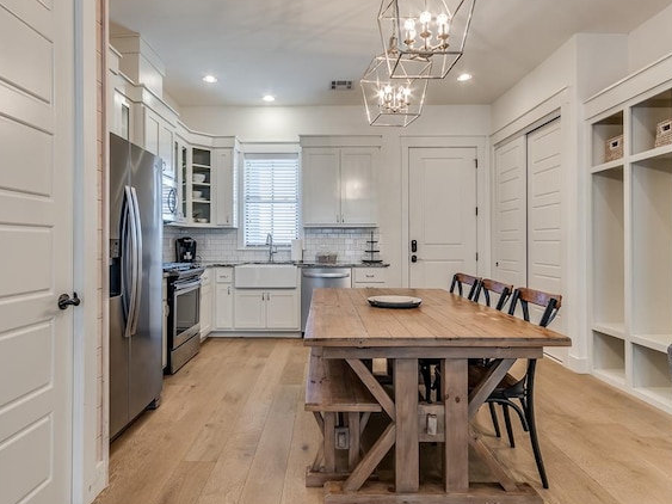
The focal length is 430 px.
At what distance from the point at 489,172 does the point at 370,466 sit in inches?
179

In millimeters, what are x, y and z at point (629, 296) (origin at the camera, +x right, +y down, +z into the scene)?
(2229, 337, 3323)

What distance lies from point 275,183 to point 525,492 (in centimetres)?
456

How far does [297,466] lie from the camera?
2.18 metres

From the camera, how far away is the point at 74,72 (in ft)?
5.73

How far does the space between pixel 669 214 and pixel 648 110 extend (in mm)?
804

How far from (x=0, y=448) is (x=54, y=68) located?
4.59 feet

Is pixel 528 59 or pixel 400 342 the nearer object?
pixel 400 342

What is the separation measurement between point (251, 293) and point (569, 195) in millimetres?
3424

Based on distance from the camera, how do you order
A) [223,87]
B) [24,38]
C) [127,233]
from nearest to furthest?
[24,38], [127,233], [223,87]

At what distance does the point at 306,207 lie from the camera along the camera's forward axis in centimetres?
532

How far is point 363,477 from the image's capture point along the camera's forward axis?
187cm

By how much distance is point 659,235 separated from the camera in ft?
11.0

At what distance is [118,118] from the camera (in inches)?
126

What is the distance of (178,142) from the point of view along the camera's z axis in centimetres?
454

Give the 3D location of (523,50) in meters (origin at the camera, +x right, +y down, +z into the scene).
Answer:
(1.75, -1.88, 3.98)

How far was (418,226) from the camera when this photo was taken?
18.2 feet

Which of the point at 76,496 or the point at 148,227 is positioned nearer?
the point at 76,496

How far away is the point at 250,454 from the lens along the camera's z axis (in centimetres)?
230

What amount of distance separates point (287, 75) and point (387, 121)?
5.34 feet

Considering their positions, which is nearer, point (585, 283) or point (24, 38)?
point (24, 38)

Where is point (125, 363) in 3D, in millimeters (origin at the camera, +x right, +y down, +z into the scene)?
(-1219, 645, 2445)

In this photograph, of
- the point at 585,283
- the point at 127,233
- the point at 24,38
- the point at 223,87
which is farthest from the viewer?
the point at 223,87
